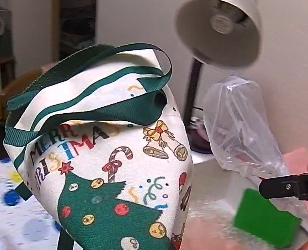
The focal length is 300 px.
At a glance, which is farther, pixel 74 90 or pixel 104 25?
pixel 104 25

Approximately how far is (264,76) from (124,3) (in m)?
0.560

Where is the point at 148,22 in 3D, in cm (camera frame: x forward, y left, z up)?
(96.0, 1.4, 33.6)

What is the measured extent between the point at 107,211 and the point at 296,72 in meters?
0.667

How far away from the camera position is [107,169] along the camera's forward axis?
5.07 inches

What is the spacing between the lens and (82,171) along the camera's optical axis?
0.128 metres

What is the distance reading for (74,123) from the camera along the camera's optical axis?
0.460 feet

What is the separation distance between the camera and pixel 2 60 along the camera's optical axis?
1.803 metres

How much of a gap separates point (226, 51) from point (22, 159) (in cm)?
41.2

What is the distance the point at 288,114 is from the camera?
70.0 centimetres

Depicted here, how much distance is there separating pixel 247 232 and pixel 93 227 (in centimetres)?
39.3

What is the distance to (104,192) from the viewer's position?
4.83 inches

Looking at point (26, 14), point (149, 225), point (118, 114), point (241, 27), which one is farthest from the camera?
point (26, 14)

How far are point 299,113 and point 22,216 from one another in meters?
0.643

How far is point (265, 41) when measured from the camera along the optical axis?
696mm

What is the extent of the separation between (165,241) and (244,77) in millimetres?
718

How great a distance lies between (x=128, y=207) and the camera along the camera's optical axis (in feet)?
0.390

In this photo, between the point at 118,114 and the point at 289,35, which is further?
the point at 289,35

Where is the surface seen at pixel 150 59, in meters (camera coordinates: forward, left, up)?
(0.158, 0.001, 0.035)

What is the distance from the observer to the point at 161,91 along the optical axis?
155mm

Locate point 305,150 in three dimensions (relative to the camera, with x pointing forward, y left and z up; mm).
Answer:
(670, -366, -51)

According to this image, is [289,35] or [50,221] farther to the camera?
[289,35]

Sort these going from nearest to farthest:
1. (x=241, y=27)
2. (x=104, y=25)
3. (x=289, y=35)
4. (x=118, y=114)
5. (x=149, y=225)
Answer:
(x=149, y=225) < (x=118, y=114) < (x=241, y=27) < (x=289, y=35) < (x=104, y=25)
